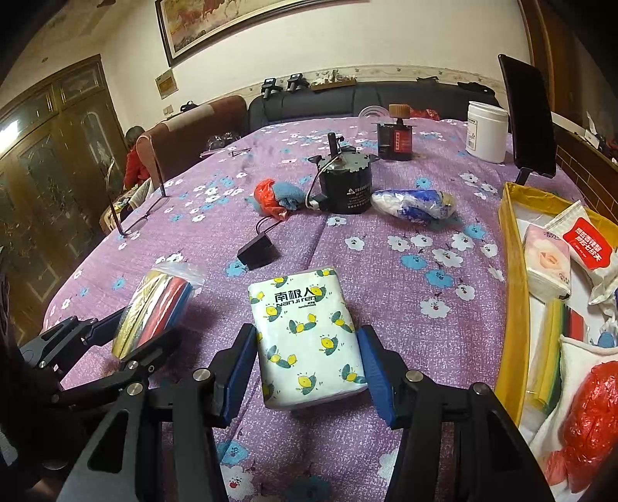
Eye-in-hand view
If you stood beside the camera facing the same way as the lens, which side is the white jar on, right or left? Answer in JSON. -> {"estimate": "right"}
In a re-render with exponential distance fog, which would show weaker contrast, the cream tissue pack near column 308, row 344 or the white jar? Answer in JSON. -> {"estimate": "the white jar"}
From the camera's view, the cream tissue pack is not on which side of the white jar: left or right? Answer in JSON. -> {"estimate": "right"}
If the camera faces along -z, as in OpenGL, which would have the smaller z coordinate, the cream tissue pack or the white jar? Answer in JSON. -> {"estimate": "the white jar"}
